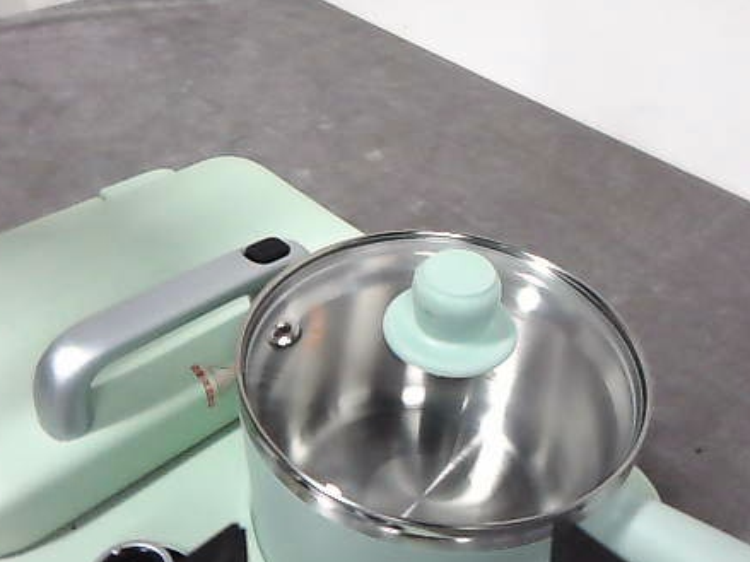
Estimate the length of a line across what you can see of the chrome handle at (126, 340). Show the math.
Actual size ≈ 11.7 cm
Edge pixels: (37, 412), (246, 244)
Size in the image = √((246 − 37)² + (412 − 244)²) = 268 px
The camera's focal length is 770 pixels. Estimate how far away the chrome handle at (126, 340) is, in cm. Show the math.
Distance = focal length × actual size ÷ size in the image = 770 × 11.7 ÷ 268 = 33.6 cm
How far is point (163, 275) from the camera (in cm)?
40.2
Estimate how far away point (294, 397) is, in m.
0.309
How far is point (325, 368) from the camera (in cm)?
32.0
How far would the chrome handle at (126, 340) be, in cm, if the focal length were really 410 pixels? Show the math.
Distance = focal length × actual size ÷ size in the image = 410 × 11.7 ÷ 268 = 17.9 cm
